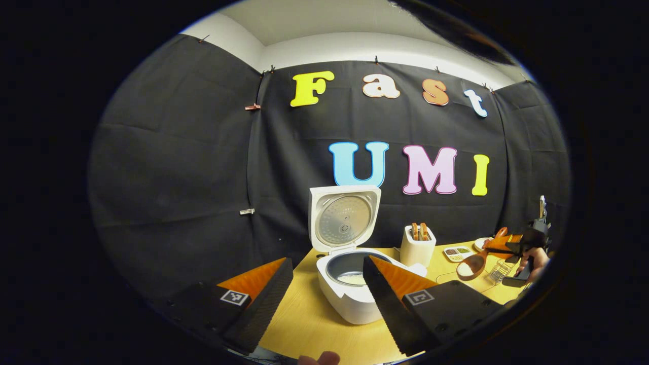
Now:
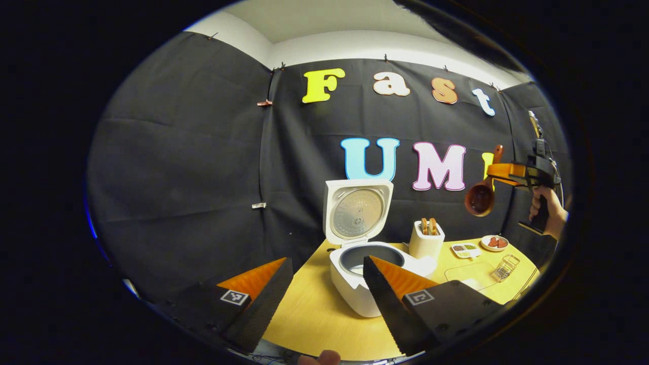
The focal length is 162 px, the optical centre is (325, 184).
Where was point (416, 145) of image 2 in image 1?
[405, 148]
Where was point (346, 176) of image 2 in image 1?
[334, 181]
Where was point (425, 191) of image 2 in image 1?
[416, 195]
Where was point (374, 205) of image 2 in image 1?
[362, 211]
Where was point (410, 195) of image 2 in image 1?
[400, 199]
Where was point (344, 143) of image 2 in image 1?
[332, 147]
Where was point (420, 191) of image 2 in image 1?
[410, 195]
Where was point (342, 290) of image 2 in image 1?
[330, 298]
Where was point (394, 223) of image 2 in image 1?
[383, 228]
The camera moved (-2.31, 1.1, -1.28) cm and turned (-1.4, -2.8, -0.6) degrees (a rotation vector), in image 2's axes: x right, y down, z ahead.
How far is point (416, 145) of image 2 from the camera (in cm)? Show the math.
Match in image 1: (405, 148)
Lens distortion: too large to triangulate
Depth ≈ 78.3 cm
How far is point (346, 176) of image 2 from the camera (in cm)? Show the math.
Match in image 1: (334, 181)
Lens distortion: small
With the camera's turn undone = (334, 181) rotated by (1.4, 2.8, 0.6) degrees = (342, 177)
Disparity in x = 342 − 346 = -4 px, too small to triangulate
Depth ≈ 89.2 cm
